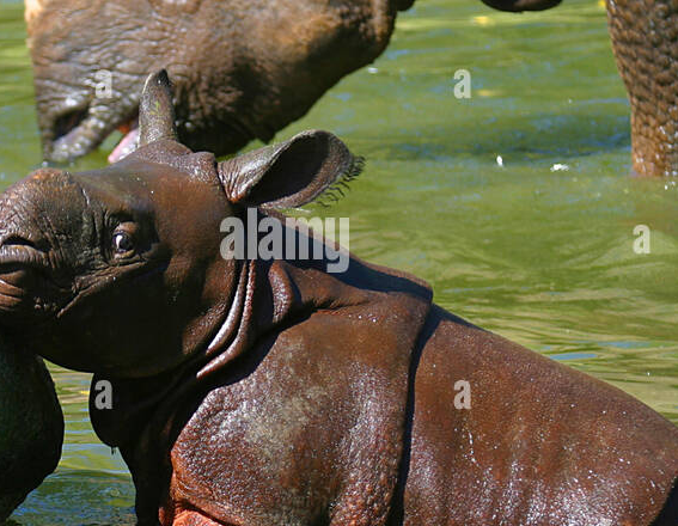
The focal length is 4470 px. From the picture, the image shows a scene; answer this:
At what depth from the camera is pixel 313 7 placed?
18.6 metres

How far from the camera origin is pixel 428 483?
35.7 ft

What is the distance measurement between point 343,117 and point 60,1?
3.19m

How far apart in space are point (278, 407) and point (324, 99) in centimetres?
1312

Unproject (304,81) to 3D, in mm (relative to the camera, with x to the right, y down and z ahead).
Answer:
(-149, -780, 19240)

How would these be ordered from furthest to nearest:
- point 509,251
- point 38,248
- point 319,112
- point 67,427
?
point 319,112 → point 509,251 → point 67,427 → point 38,248

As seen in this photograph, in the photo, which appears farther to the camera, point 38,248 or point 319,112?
point 319,112

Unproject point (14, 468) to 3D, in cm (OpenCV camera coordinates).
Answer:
(-80, 51, 1108)

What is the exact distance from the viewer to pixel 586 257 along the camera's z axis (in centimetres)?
1744

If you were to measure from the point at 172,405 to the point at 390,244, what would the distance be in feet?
23.3

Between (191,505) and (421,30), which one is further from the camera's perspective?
(421,30)

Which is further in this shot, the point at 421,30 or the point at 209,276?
the point at 421,30

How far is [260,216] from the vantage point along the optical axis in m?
11.1

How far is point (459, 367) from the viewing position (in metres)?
11.0

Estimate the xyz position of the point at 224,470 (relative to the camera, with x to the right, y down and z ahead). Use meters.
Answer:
(-0.28, 0.50, 10.76)

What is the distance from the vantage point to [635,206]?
18.5 metres

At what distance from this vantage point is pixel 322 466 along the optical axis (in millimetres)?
10778

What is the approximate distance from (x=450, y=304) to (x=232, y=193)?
5.24 m

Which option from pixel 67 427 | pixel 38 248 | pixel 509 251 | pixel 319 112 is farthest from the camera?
pixel 319 112

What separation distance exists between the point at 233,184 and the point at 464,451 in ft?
2.86

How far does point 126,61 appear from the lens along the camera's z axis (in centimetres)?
1983

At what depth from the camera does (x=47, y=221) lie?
405 inches

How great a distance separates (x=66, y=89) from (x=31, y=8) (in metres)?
0.40
